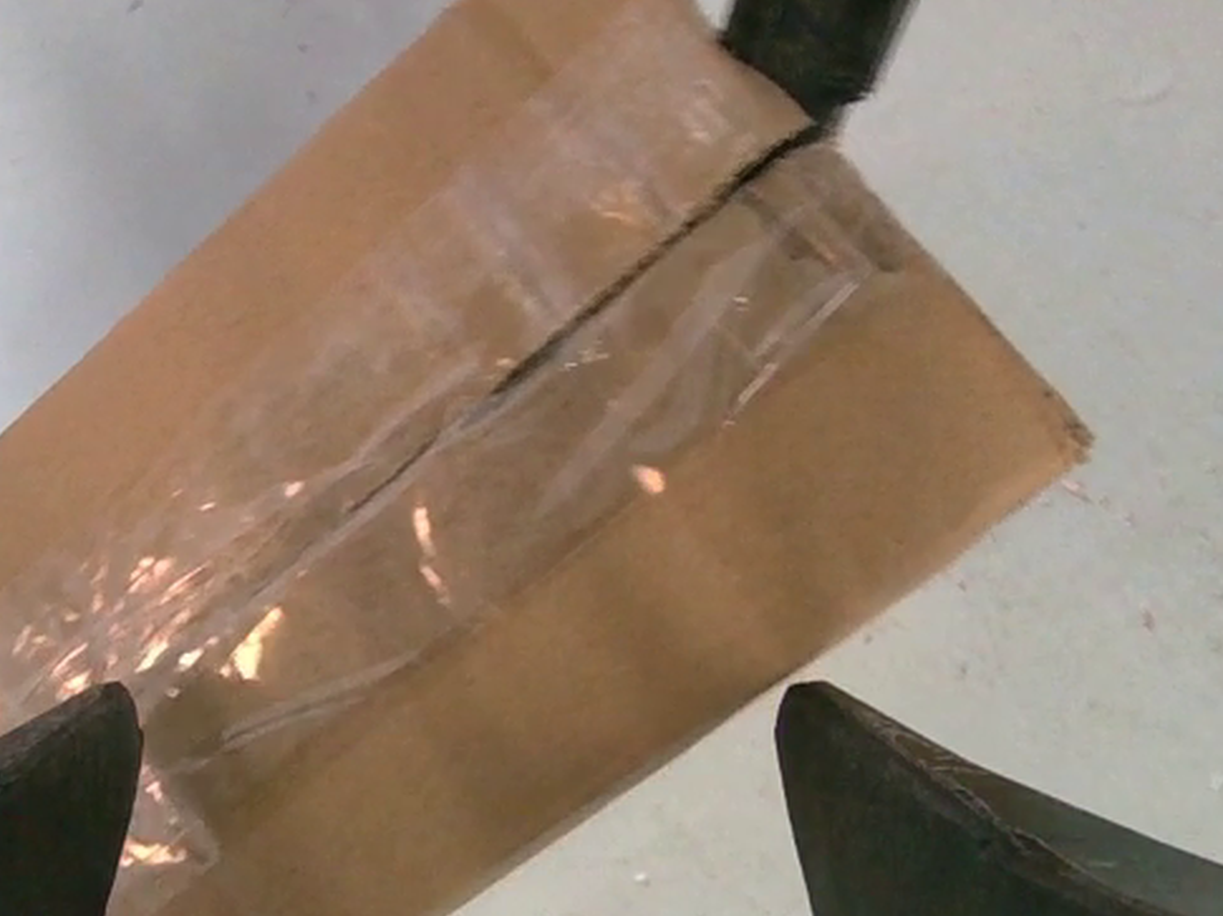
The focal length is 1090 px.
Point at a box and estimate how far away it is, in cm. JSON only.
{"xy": [558, 410], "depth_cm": 13.6}
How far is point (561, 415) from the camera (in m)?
0.135
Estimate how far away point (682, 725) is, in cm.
13.3
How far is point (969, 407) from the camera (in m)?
0.121
